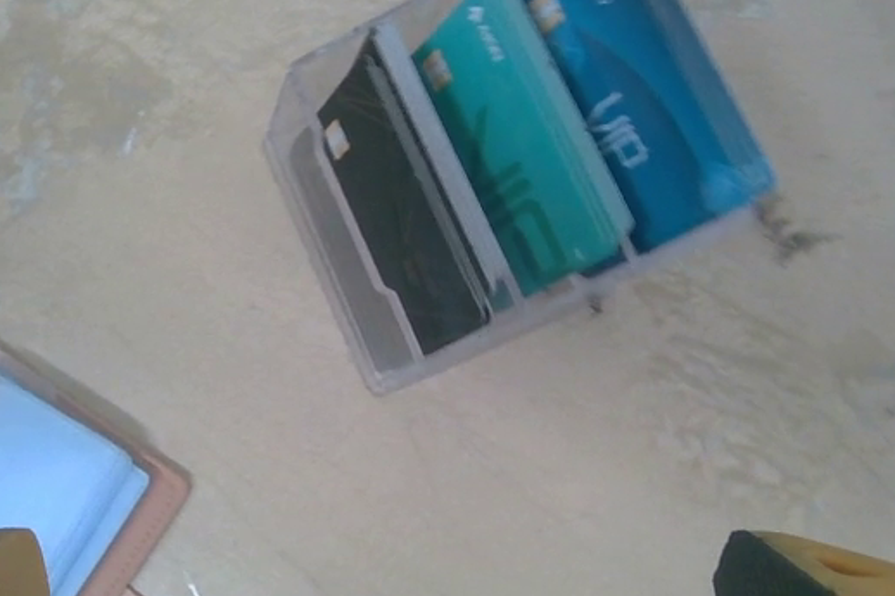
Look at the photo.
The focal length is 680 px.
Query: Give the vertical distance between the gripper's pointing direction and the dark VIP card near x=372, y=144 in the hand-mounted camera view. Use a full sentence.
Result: According to the wrist camera, the dark VIP card near x=372, y=144 sits relative to the claw's center line at 2.6cm up.
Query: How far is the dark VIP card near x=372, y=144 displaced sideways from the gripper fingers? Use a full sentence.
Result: With respect to the gripper tips, the lateral displacement of the dark VIP card near x=372, y=144 is 0.4cm to the left.
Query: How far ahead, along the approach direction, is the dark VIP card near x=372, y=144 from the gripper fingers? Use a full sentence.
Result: The gripper's remaining advance to be level with the dark VIP card near x=372, y=144 is 13.9cm.
